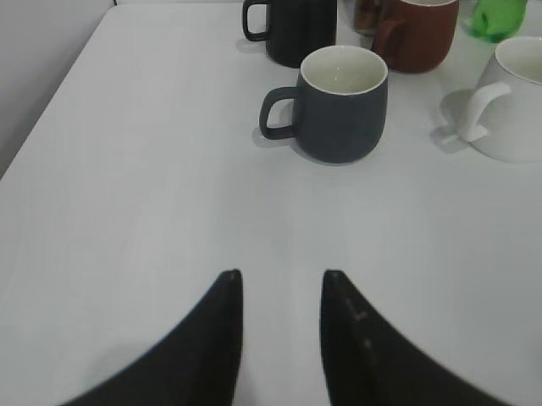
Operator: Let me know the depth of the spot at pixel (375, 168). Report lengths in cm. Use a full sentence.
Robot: The spot at pixel (375, 168) appears at a camera distance of 39.7 cm.
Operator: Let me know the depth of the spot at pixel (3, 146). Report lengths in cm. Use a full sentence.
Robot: The spot at pixel (3, 146) appears at a camera distance of 48.6 cm.
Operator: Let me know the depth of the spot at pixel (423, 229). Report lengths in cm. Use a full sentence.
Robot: The spot at pixel (423, 229) appears at a camera distance of 34.9 cm.
